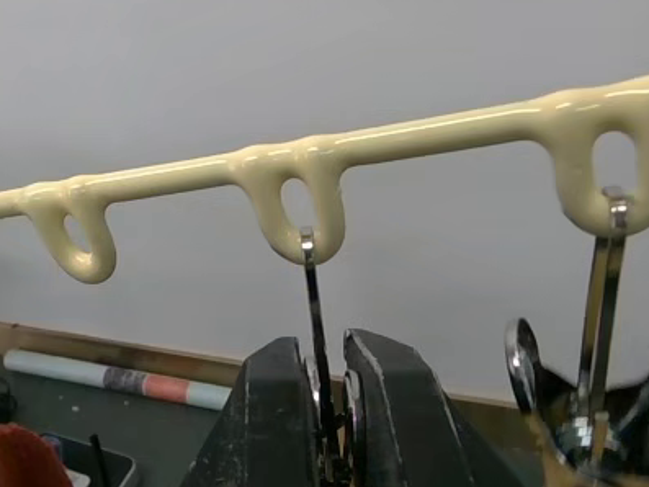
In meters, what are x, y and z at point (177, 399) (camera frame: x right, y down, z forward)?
(-0.269, 0.284, 1.129)

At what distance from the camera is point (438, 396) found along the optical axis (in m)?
0.08

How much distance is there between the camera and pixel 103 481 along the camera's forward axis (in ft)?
2.92

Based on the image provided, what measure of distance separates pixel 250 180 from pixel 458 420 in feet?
0.18

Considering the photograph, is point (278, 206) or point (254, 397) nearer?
point (254, 397)

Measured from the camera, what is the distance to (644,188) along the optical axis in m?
0.11

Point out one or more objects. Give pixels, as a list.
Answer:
- bare metal clip [314, 293]

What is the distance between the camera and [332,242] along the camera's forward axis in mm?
111

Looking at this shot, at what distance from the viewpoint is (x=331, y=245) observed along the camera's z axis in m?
0.11

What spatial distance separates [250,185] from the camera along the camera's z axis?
110 millimetres

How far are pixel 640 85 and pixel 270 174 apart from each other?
58 millimetres

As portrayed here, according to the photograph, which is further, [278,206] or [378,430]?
[278,206]

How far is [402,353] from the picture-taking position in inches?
3.55

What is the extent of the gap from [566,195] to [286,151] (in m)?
0.05

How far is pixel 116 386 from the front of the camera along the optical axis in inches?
45.56

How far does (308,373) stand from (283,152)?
0.135 feet

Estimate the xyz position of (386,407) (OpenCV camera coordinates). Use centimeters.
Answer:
(0.7, 2.0, 7.6)
